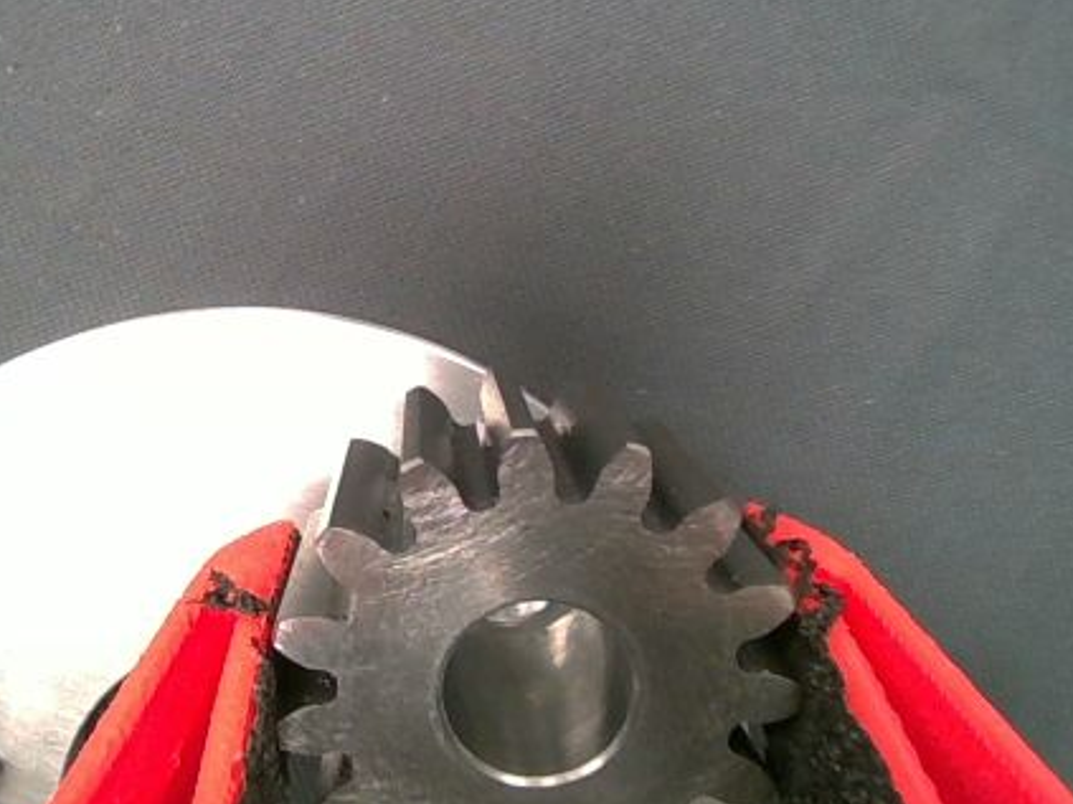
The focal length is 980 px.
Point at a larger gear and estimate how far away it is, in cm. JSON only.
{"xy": [544, 691], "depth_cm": 8.0}
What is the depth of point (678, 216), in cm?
13.1
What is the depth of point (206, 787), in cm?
6.3
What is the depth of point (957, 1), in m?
0.131
